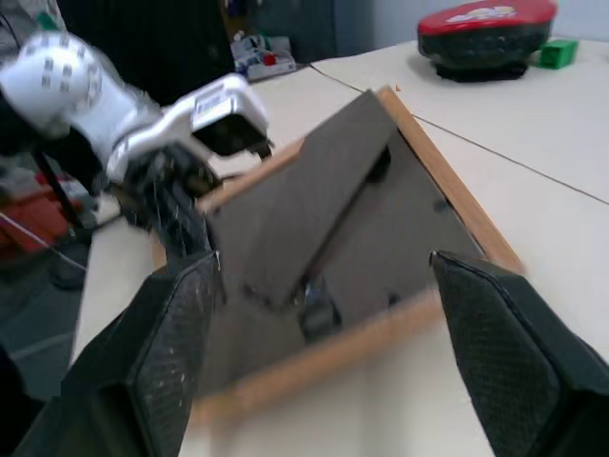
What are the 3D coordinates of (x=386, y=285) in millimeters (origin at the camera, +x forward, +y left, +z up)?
(168, -39, -26)

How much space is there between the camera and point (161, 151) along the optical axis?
0.238 m

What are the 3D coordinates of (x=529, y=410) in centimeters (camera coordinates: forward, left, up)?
(6.1, -3.8, -3.0)

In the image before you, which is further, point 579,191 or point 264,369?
point 579,191

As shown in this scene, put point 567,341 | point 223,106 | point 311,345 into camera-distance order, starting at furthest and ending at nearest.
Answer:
point 223,106
point 311,345
point 567,341

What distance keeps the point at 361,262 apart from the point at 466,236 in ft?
0.159

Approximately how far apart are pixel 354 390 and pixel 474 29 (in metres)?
0.505

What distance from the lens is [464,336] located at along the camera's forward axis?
0.273 ft

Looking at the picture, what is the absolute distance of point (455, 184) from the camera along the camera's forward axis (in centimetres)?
18.2

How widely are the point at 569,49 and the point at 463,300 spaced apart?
23.90 inches

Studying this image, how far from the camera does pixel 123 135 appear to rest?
0.844 ft

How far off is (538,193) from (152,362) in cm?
32.9

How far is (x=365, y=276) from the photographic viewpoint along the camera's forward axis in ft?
0.570

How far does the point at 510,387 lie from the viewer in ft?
0.215

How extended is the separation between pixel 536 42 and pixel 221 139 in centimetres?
48.0

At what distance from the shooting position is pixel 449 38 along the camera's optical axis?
0.522m

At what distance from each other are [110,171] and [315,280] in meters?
0.152

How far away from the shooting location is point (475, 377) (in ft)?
0.255

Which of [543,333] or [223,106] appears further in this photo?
[223,106]

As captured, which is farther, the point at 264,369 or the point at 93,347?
the point at 264,369

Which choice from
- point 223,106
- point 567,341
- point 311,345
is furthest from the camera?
point 223,106

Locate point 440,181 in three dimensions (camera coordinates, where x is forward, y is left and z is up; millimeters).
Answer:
(185, -69, 23)

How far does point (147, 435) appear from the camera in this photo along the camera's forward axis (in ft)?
0.195
